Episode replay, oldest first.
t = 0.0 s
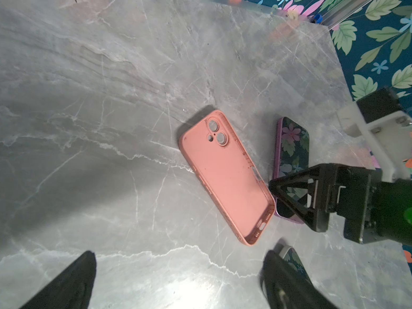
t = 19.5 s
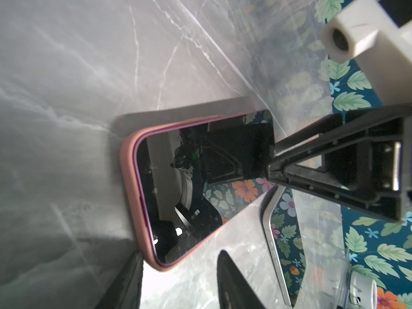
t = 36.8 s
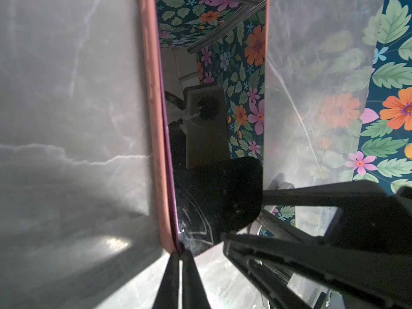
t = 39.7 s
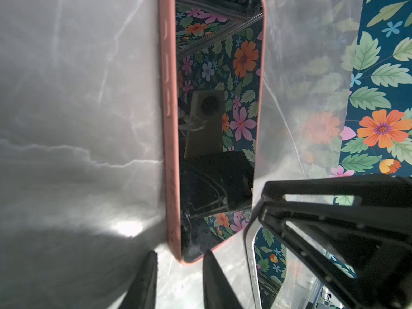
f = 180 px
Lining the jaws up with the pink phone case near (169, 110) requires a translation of 0.2 inches left and 2.8 inches up.
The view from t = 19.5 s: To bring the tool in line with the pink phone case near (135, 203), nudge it left.
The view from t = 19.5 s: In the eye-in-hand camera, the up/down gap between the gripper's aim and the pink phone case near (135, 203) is 1.2 inches up.
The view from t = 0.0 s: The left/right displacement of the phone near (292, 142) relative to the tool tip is 7.2 inches right.
